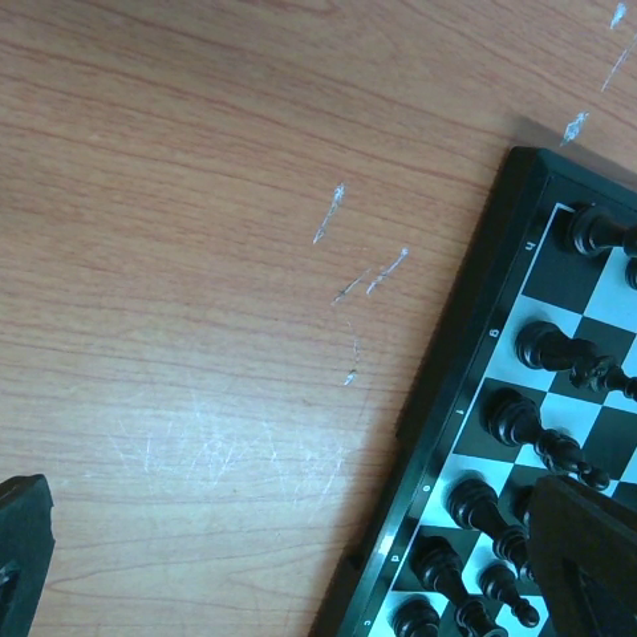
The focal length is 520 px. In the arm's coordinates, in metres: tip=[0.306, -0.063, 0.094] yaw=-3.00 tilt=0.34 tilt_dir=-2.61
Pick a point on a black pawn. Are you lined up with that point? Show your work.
Black pawn: at (496, 580)
Where the gripper would land: (212, 355)
Error right in the image ≈ 0.110 m
Error up in the image ≈ -0.107 m
Image right, in the arm's axes = (cos(yaw), sin(yaw)) = (cos(-3.00), sin(-3.00)) = (-0.990, -0.141)
Image up, in the arm's axes = (-sin(yaw), cos(yaw)) = (0.141, -0.990)
Move = error right × image right + error up × image up = 0.110 × (-0.990, -0.141) + (-0.107) × (0.141, -0.990) = (-0.124, 0.090) m
Goal = tip + move = (0.306, -0.063) + (-0.124, 0.090) = (0.182, 0.027) m
Length of the move = √((-0.124)² + 0.090²) = 0.153 m
Lined up (within 0.02 m)? 0.153 ≥ 0.02, so no
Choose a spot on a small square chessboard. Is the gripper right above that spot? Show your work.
Small square chessboard: at (635, 348)
Where the gripper would land: (212, 355)
Error right in the image ≈ 0.165 m
Error up in the image ≈ -0.011 m
Image right, in the arm's axes = (cos(yaw), sin(yaw)) = (cos(-3.00), sin(-3.00)) = (-0.990, -0.141)
Image up, in the arm's axes = (-sin(yaw), cos(yaw)) = (0.141, -0.990)
Move = error right × image right + error up × image up = 0.165 × (-0.990, -0.141) + (-0.011) × (0.141, -0.990) = (-0.165, -0.012) m
Goal = tip + move = (0.306, -0.063) + (-0.165, -0.012) = (0.141, -0.075) m
Length of the move = √((-0.165)² + (-0.012)²) = 0.165 m
Lined up (within 0.02 m)? 0.165 ≥ 0.02, so no
